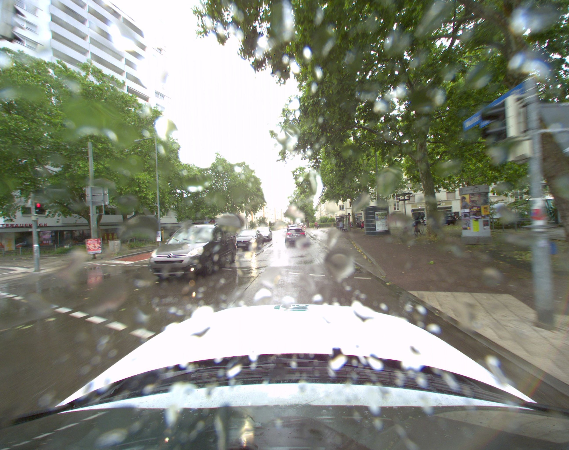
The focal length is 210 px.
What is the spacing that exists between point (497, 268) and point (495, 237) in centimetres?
866

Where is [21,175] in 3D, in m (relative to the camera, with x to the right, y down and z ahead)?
(-23.59, -4.20, 18.81)

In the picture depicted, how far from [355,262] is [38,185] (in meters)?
33.7

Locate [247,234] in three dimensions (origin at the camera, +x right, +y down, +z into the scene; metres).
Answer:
(-2.74, 0.70, 14.40)

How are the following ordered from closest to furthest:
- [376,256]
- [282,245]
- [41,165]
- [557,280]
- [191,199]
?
[557,280] → [376,256] → [282,245] → [41,165] → [191,199]

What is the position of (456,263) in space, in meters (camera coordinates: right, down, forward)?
(5.19, 1.22, 6.59)

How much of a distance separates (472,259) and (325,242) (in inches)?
433

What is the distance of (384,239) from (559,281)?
11.2 metres

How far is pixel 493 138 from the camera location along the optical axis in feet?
10.4

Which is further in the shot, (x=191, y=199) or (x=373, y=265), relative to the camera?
(x=191, y=199)

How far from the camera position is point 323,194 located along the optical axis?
3675 cm

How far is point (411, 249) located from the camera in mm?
9956

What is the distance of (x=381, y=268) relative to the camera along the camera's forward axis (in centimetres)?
684

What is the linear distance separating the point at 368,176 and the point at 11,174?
117ft

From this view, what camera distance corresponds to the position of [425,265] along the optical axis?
261 inches

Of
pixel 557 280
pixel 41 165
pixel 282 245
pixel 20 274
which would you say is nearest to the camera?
pixel 557 280

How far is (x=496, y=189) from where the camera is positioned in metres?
17.7

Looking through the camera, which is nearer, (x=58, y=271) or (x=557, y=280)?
(x=557, y=280)

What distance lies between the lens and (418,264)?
6.86 m

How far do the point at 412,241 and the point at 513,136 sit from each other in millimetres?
11090

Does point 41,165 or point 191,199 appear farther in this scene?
point 191,199

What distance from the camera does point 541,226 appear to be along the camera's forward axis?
9.46 ft

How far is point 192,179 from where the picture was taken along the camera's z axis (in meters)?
35.4
